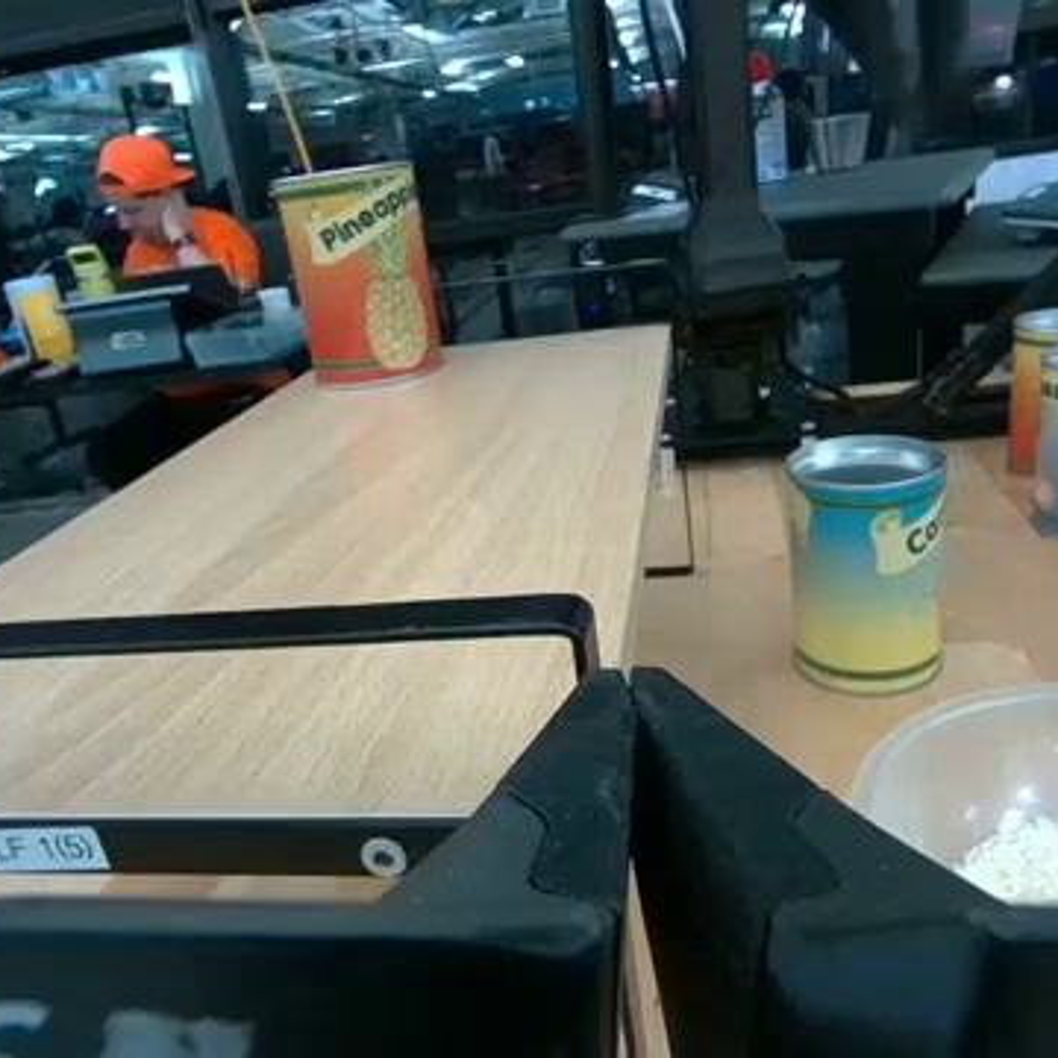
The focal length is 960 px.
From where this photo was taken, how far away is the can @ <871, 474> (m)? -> Approximately 0.399 m.
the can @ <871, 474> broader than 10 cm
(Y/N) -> N.
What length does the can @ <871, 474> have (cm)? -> Approximately 11.4 cm.
